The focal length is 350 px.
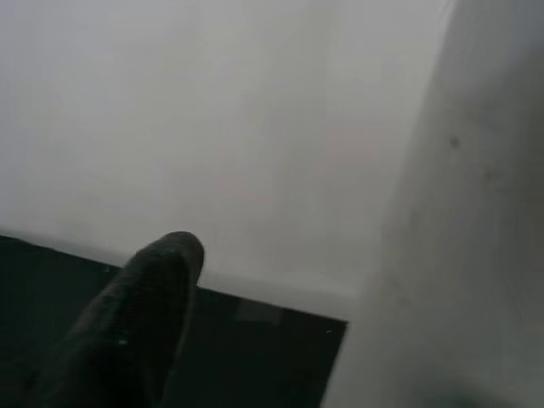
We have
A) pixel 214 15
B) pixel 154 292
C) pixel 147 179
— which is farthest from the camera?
pixel 147 179

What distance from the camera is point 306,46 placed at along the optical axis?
12.24 inches

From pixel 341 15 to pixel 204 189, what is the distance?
0.785 feet

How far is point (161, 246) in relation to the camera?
91mm

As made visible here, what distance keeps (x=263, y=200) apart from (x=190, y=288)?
0.325m

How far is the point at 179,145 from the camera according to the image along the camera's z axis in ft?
1.295

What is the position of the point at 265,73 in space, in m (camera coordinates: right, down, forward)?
(-0.010, -0.127, 0.333)

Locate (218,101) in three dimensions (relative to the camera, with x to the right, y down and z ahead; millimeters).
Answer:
(-59, -107, 358)

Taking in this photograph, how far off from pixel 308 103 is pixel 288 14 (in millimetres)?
81

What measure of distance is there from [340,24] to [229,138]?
0.158m

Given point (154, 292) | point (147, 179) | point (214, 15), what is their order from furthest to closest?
point (147, 179) > point (214, 15) > point (154, 292)

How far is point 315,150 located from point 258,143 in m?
0.062

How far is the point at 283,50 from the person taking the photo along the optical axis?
317 millimetres

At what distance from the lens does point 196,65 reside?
0.340m

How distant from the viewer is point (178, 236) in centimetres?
10.1

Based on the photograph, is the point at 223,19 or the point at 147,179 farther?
the point at 147,179

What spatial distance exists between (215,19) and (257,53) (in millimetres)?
47

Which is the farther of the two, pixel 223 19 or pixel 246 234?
pixel 246 234

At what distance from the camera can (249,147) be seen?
1.248 ft

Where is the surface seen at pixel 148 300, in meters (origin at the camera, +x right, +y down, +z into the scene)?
(-0.027, 0.020, 0.072)

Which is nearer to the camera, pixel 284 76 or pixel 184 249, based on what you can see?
pixel 184 249

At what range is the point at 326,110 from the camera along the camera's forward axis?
34.2cm

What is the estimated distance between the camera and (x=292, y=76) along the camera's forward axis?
33.0 centimetres
